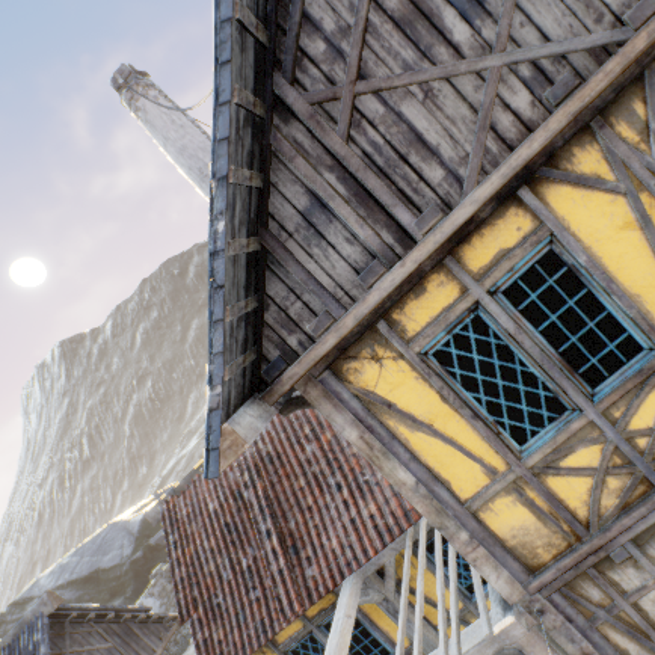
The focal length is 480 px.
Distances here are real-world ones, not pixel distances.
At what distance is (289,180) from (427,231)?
45.5 inches

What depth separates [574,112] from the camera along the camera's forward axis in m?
3.19

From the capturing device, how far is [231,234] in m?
3.40

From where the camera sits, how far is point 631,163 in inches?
134

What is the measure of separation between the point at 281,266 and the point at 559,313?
7.57 feet

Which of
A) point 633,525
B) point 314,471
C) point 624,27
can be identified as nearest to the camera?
point 624,27

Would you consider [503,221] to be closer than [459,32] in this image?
No

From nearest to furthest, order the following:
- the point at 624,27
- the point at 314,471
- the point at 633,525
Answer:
the point at 624,27
the point at 633,525
the point at 314,471

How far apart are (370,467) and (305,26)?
6745 millimetres

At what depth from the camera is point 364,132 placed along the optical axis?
359 centimetres

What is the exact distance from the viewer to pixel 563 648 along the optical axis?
175 inches

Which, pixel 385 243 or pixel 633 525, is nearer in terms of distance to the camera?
pixel 385 243

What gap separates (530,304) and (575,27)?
201 cm

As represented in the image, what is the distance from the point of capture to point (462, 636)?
16.0 feet

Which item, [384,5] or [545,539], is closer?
[384,5]

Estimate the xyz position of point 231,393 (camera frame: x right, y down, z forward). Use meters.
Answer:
(-0.70, 0.49, 3.77)

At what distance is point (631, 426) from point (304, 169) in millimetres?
3428

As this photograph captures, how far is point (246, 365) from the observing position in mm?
4008

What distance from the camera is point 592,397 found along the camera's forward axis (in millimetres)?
3870

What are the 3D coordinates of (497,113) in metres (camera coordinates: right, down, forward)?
(1.24, -1.55, 3.35)

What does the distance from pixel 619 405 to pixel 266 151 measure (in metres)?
3.54

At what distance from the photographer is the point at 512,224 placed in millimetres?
3720

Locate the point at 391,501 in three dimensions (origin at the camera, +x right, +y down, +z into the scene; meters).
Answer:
(1.07, 2.82, 7.83)
